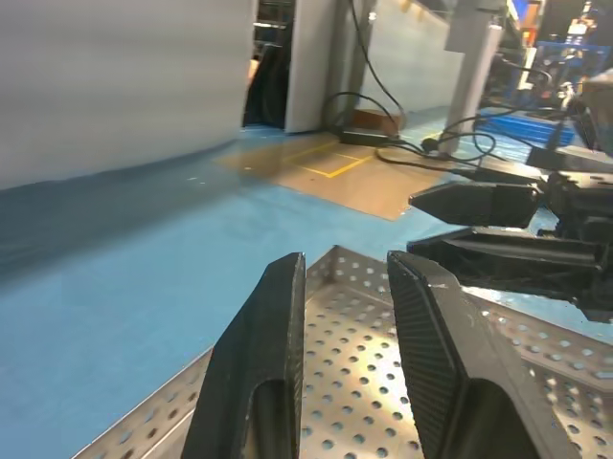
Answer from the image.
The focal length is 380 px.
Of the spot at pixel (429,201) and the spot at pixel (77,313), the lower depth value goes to the spot at pixel (429,201).
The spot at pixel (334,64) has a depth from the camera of 91.7 cm.
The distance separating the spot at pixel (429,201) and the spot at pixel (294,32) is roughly 69.1 cm.
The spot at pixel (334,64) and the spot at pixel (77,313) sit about 83.5 cm from each other.
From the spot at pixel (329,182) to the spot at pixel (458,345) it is 57.0 cm.
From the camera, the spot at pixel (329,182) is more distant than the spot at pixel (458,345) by 56.0 cm.
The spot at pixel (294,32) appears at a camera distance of 78.4 cm.
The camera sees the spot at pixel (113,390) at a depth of 22.1 cm.
